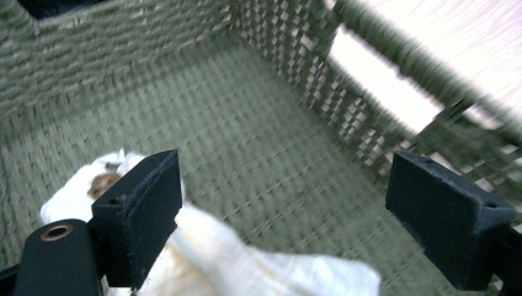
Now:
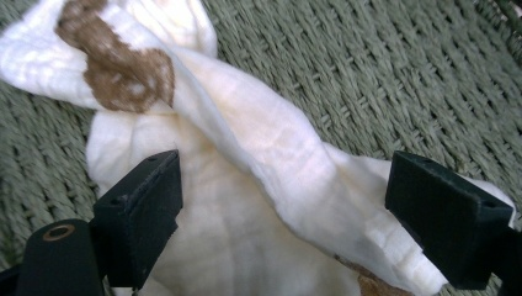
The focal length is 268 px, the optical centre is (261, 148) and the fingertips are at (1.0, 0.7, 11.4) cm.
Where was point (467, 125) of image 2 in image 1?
[344, 224]
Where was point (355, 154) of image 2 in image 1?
[276, 252]
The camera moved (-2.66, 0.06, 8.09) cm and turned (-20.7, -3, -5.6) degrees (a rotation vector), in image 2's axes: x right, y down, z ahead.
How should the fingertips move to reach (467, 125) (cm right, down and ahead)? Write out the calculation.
In image 1: (344, 224)
Lens distortion: small
With the camera's turn undone = (344, 224) rotated by (20.7, 3, 5.6) degrees = (353, 134)
Disparity in x = 353 − 467 = -114 px
Pixels from centre = 353 − 261 = 92 px
Depth = (focal length × move right − pixels from centre × move ahead) ÷ disparity = (268 × (-2.66) − 92 × 8.09) ÷ (-114) = (-712.88 − 744.28) ÷ (-114) = -1457.16 ÷ (-114) = 12.8 cm
Right of the camera ≈ 10.0 cm
Down from the camera ≈ -1.1 cm
From the fingertips = (right, down, depth) − fingertips = (10.0, -1.1, 12.8) − (1.0, 0.7, 11.4) = (9.0, -1.8, 1.4) cm
Between the fingers? no
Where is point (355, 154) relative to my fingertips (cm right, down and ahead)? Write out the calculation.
In image 1: (276, 252)
Lens distortion: small
With the camera's turn undone = (276, 252) rotated by (20.7, 3, 5.6) degrees = (284, 152)
Disparity in x = 284 − 355 = -71 px
Pixels from centre = 284 − 261 = 23 px
Depth = (focal length × move right − pixels from centre × move ahead) ÷ disparity = (268 × (-2.66) − 23 × 8.09) ÷ (-71) = (-712.88 − 186.07) ÷ (-71) = -898.95 ÷ (-71) = 12.7 cm
Right of the camera = (x − centre x) × depth ÷ focal length = (355 − 261) × 12.7 ÷ 268 = 4.5 cm
Down from the camera = (y − centre y) × depth ÷ focal length = (154 − 148) × 12.7 ÷ 268 = 0.3 cm
From the fingertips = (right, down, depth) − fingertips = (4.5, 0.3, 12.7) − (1.0, 0.7, 11.4) = (3.5, -0.4, 1.3) cm
Between the fingers? maybe
